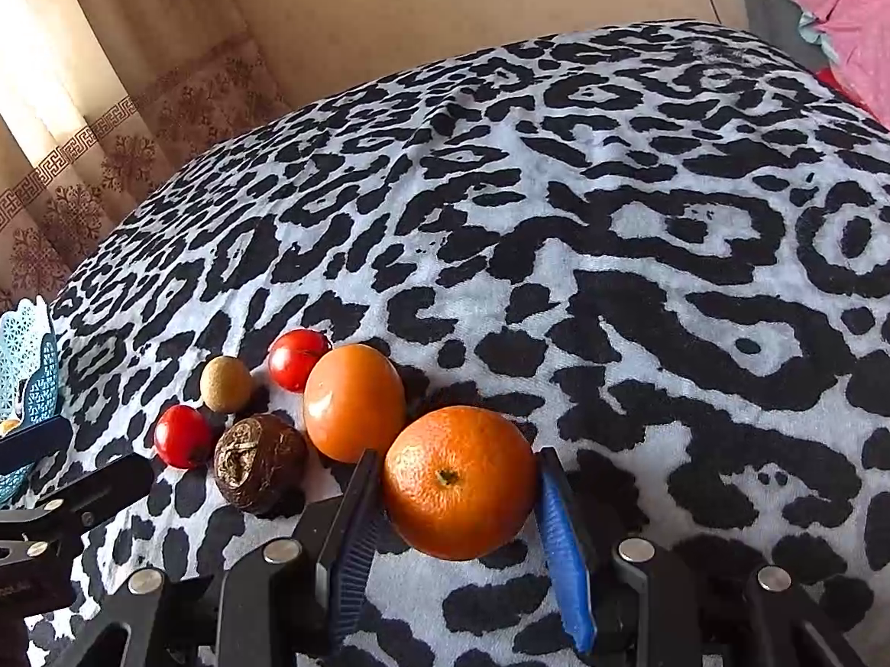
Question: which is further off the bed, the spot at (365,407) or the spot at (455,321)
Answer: spot at (365,407)

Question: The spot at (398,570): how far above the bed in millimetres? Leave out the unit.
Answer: 0

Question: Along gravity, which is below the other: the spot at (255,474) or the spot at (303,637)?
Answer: spot at (255,474)

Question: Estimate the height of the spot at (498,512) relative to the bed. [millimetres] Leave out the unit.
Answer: 35

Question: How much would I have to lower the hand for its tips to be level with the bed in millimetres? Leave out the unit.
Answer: 18

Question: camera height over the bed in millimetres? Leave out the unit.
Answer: 135

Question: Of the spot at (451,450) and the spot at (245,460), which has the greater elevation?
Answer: spot at (451,450)

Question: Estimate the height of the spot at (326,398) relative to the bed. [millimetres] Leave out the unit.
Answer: 28

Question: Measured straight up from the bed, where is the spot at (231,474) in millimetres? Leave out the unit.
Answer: 19

